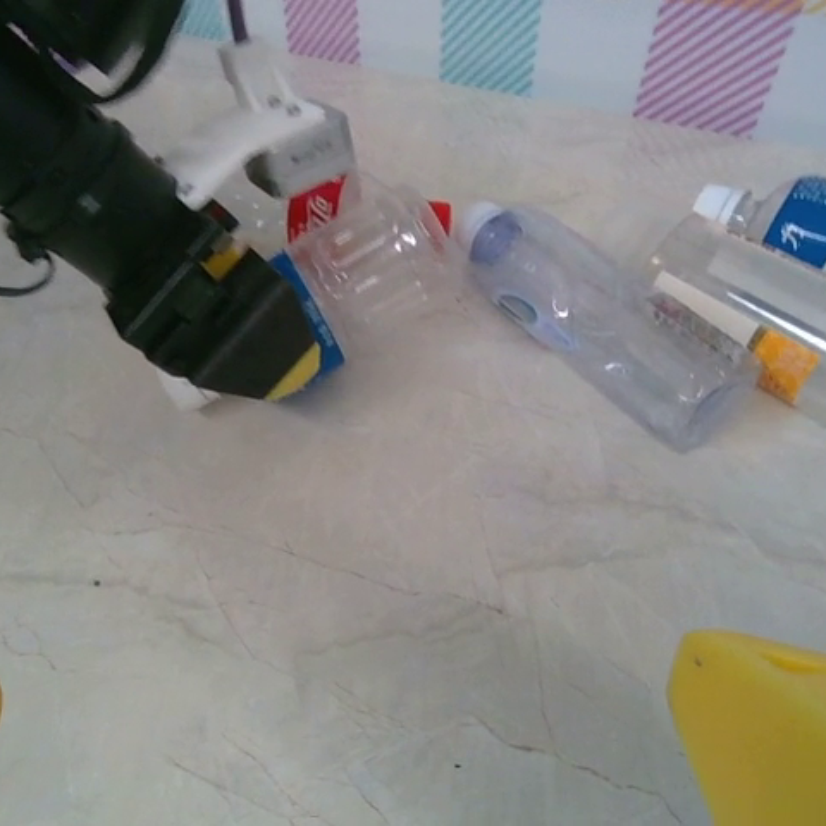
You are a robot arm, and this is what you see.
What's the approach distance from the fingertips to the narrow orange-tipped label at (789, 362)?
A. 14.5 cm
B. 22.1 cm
B
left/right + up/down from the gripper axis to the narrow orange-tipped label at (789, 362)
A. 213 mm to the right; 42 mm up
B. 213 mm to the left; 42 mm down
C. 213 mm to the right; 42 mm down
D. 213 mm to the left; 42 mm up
C
